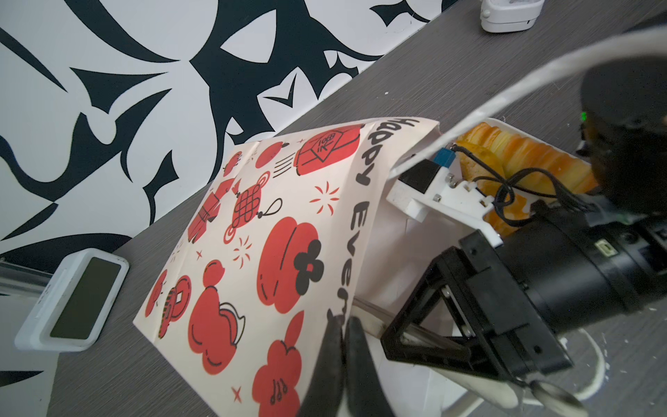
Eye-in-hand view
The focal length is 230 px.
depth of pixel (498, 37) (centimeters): 44
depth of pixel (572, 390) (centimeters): 19
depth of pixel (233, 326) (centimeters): 15
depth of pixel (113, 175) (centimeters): 43
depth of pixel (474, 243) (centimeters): 13
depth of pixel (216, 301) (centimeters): 17
